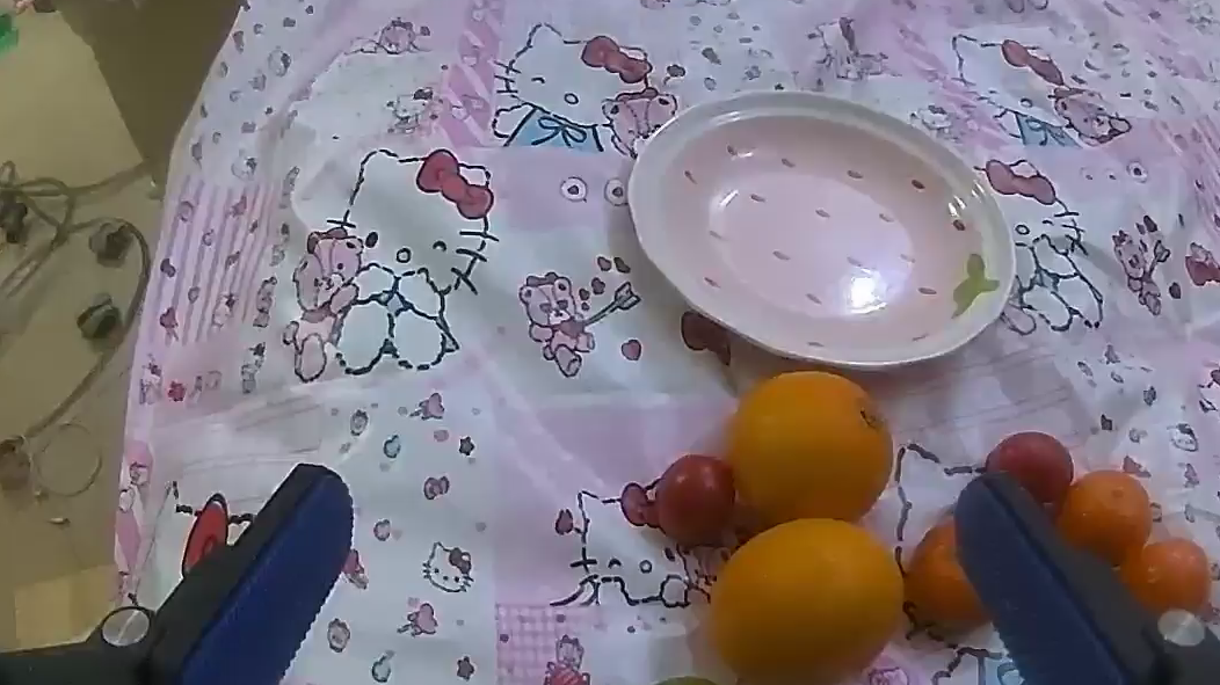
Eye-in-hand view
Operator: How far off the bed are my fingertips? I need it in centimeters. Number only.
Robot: 11.4
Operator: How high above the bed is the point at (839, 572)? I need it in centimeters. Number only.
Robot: 3.3
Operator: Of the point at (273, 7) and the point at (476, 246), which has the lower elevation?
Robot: point at (476, 246)
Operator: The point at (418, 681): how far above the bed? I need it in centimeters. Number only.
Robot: 0.0
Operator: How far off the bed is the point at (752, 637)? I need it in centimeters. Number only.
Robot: 2.0
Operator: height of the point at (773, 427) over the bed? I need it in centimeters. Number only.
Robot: 2.5
